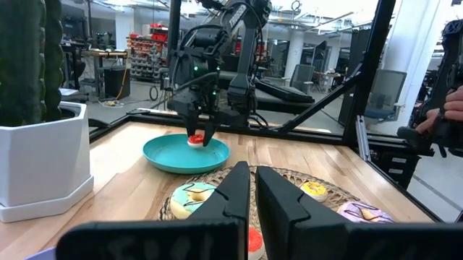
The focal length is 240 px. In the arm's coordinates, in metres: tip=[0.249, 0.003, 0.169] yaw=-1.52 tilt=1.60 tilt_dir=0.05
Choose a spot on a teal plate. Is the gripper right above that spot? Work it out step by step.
Teal plate: at (176, 158)
Going straight down, the gripper lands: below the image
Offset right in the image ≈ -0.104 m
Offset up in the image ≈ 0.309 m
Image right, in the arm's axes = (cos(yaw), sin(yaw)) = (cos(-1.52), sin(-1.52)) = (0.051, -0.999)
Image up, in the arm's axes = (-sin(yaw), cos(yaw)) = (0.999, 0.051)
Move = offset right × image right + offset up × image up = -0.104 × (0.051, -0.999) + 0.309 × (0.999, 0.051) = (0.303, 0.120) m
New position = tip + move = (0.249, 0.003) + (0.303, 0.120) = (0.552, 0.123) m
Length of the move = √(0.303² + 0.120²) = 0.326 m
Lined up (within 0.02 m)? 0.326 ≥ 0.02, so no
